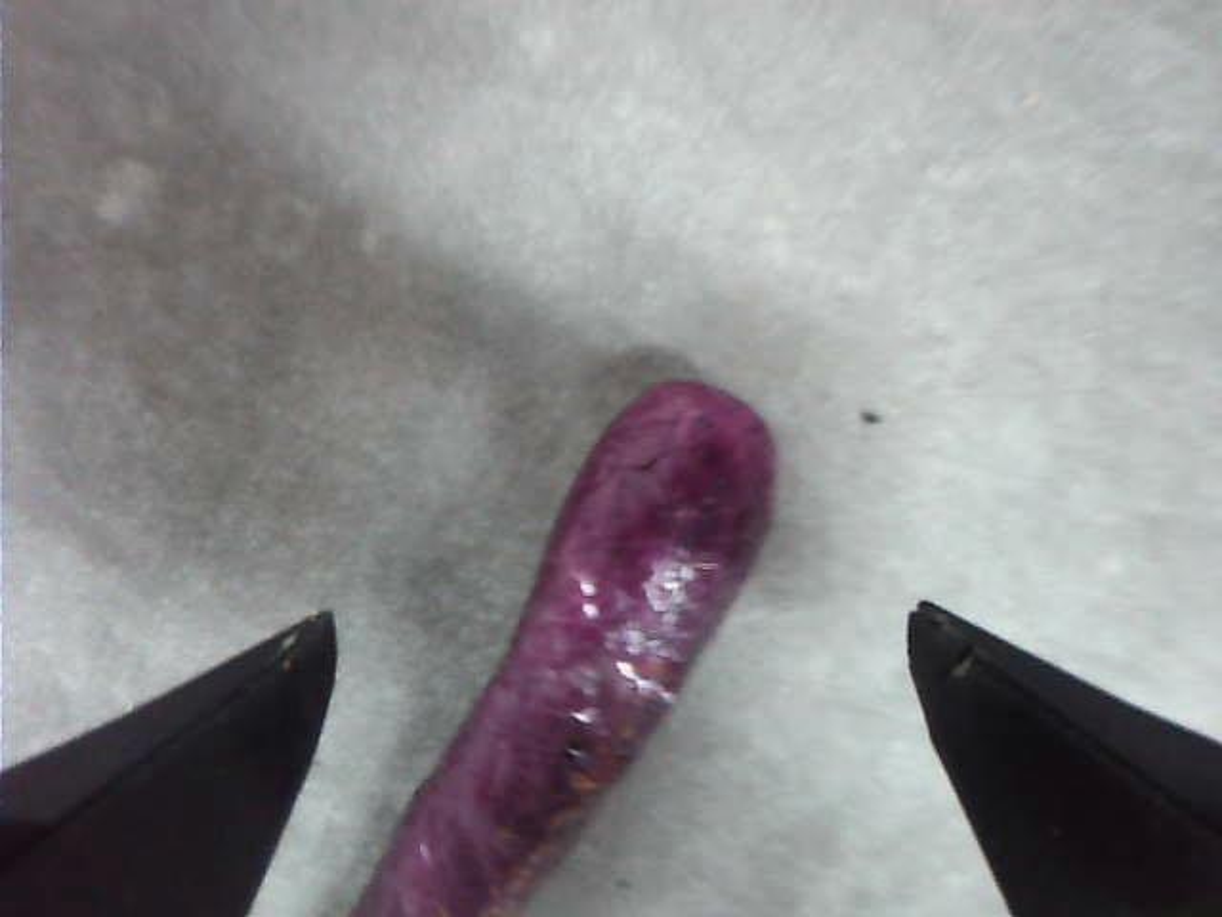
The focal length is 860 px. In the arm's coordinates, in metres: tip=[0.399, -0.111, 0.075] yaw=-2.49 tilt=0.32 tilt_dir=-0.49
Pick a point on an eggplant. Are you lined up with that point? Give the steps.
Eggplant: at (611, 652)
Spot straight below the gripper: (645, 596)
Error right in the image ≈ -0.006 m
Error up in the image ≈ -0.010 m
Image right, in the arm's axes = (cos(yaw), sin(yaw)) = (cos(-2.49), sin(-2.49)) = (-0.795, -0.606)
Image up, in the arm's axes = (-sin(yaw), cos(yaw)) = (0.606, -0.795)
Move = error right · image right + error up · image up = -0.006 · (-0.795, -0.606) + (-0.010) · (0.606, -0.795) = (-0.001, 0.012) m
Target = tip + move = (0.399, -0.111) + (-0.001, 0.012) = (0.398, -0.099) m
Distance to move = √((-0.001)² + 0.012²) = 0.012 m
Lined up (within 0.02 m)? 0.012 < 0.02, so yes
